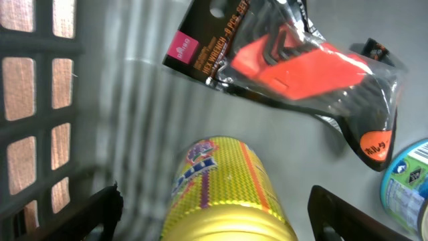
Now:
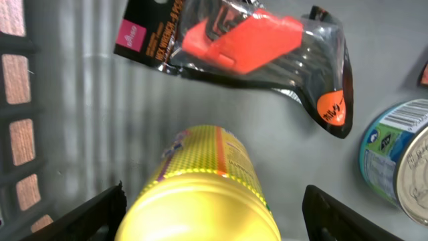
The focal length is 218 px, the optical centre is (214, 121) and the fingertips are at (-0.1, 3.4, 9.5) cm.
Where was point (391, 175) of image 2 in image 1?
[417, 209]
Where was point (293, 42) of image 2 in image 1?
[355, 79]
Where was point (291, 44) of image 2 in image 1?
[352, 81]
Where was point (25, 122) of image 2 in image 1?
[64, 127]
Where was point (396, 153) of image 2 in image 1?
[425, 190]
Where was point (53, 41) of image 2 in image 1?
[97, 42]
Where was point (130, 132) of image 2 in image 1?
[163, 140]
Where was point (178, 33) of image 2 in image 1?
[230, 49]
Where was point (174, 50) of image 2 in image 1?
[222, 65]
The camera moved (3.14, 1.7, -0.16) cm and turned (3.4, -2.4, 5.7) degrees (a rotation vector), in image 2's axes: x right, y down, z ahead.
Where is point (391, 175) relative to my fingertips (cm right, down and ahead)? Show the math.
Same point in image 1: (417, 209)
Lens distortion: small
With the camera's turn undone = (417, 209) rotated by (-3.4, 2.4, -5.7) degrees = (449, 206)
Shift in x = 449 − 391 = 58 px
Pixels from centre = 449 − 214 = 235 px
Depth = (focal length × move right − pixels from centre × move ahead) ÷ shift = (218 × 3.14 − 235 × (-0.16)) ÷ 58 = (684.52 − (-37.6)) ÷ 58 = 722.12 ÷ 58 = 12.5 cm
Right of the camera ≈ 10.3 cm
Down from the camera ≈ 3.2 cm
From the fingertips = (right, down, depth) − fingertips = (10.3, 3.2, 12.5) − (-0.1, 3.4, 9.5) = (10.4, -0.2, 3.0) cm
Between the fingers? no
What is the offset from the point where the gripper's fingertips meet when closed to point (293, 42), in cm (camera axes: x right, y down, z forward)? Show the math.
Same point in image 1: (355, 79)
Lens distortion: small
With the camera's turn undone = (355, 79) rotated by (-3.4, 2.4, -5.7) degrees = (362, 77)
Shift in x = 362 − 293 = 69 px
Pixels from centre = 362 − 214 = 148 px
Depth = (focal length × move right − pixels from centre × move ahead) ÷ shift = (218 × 3.14 − 148 × (-0.16)) ÷ 69 = (684.52 − (-23.68)) ÷ 69 = 708.2 ÷ 69 = 10.3 cm
Right of the camera = (x − centre x) × depth ÷ focal length = (293 − 214) × 10.3 ÷ 218 = 3.7 cm
Down from the camera = (y − centre y) × depth ÷ focal length = (42 − 121) × 10.3 ÷ 218 = -3.7 cm
From the fingertips = (right, down, depth) − fingertips = (3.7, -3.7, 10.3) − (-0.1, 3.4, 9.5) = (3.8, -7.1, 0.8) cm
Between the fingers? no
